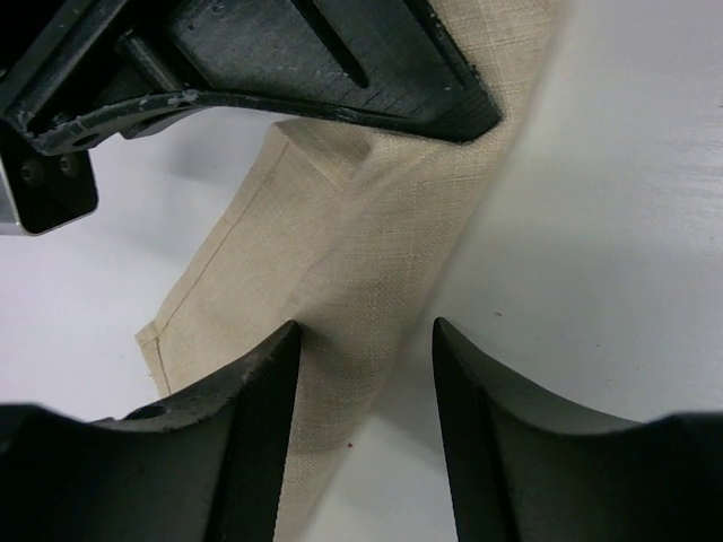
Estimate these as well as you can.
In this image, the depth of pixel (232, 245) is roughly 0.21 metres.
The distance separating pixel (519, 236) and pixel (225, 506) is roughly 0.11 metres.
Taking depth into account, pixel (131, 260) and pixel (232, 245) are 0.10 metres apart.
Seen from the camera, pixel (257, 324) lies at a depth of 0.20 metres.
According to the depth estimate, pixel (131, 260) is 0.27 metres from the camera.
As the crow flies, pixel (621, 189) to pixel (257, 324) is 0.15 metres.
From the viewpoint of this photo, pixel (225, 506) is 0.07 metres away.
